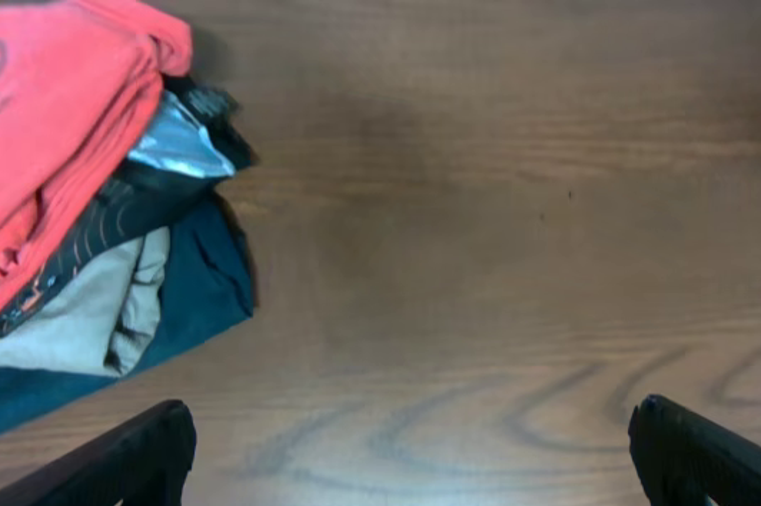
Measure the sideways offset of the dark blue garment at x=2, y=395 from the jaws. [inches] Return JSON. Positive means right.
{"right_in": -11.9}
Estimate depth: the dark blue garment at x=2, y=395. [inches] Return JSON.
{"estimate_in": 13.3}
